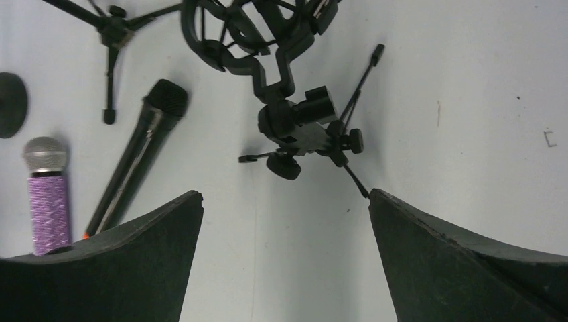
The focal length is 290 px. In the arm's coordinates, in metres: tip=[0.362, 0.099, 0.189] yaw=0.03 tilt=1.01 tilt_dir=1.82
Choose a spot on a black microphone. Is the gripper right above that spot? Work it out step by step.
Black microphone: at (164, 107)
Where the gripper would land: (339, 190)
Error right in the image ~ -0.194 m
Error up in the image ~ 0.098 m
Image right, in the arm's axes = (cos(yaw), sin(yaw)) = (cos(0.03), sin(0.03)) = (1.000, 0.030)
Image up, in the arm's axes = (-sin(yaw), cos(yaw)) = (-0.030, 1.000)
Move = error right * image right + error up * image up = -0.194 * (1.000, 0.030) + 0.098 * (-0.030, 1.000) = (-0.197, 0.092) m
Goal = tip + move = (0.362, 0.099) + (-0.197, 0.092) = (0.165, 0.191) m
Length of the move = sqrt((-0.197)**2 + 0.092**2) = 0.217 m
Lined up (within 0.02 m)? 0.217 >= 0.02, so no
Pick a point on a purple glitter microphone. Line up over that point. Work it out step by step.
Purple glitter microphone: at (44, 154)
Where the gripper would land: (339, 190)
Error right in the image ~ -0.401 m
Error up in the image ~ 0.050 m
Image right, in the arm's axes = (cos(yaw), sin(yaw)) = (cos(0.03), sin(0.03)) = (1.000, 0.030)
Image up, in the arm's axes = (-sin(yaw), cos(yaw)) = (-0.030, 1.000)
Move = error right * image right + error up * image up = -0.401 * (1.000, 0.030) + 0.050 * (-0.030, 1.000) = (-0.403, 0.038) m
Goal = tip + move = (0.362, 0.099) + (-0.403, 0.038) = (-0.041, 0.137) m
Length of the move = sqrt((-0.403)**2 + 0.038**2) = 0.405 m
Lined up before the move (within 0.02 m)? 0.405 >= 0.02, so no
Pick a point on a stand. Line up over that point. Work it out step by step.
Stand: at (117, 29)
Where the gripper would land: (339, 190)
Error right in the image ~ -0.275 m
Error up in the image ~ 0.208 m
Image right, in the arm's axes = (cos(yaw), sin(yaw)) = (cos(0.03), sin(0.03)) = (1.000, 0.030)
Image up, in the arm's axes = (-sin(yaw), cos(yaw)) = (-0.030, 1.000)
Move = error right * image right + error up * image up = -0.275 * (1.000, 0.030) + 0.208 * (-0.030, 1.000) = (-0.281, 0.200) m
Goal = tip + move = (0.362, 0.099) + (-0.281, 0.200) = (0.081, 0.299) m
Length of the move = sqrt((-0.281)**2 + 0.200**2) = 0.345 m
Lined up before the move (within 0.02 m)? 0.345 >= 0.02, so no
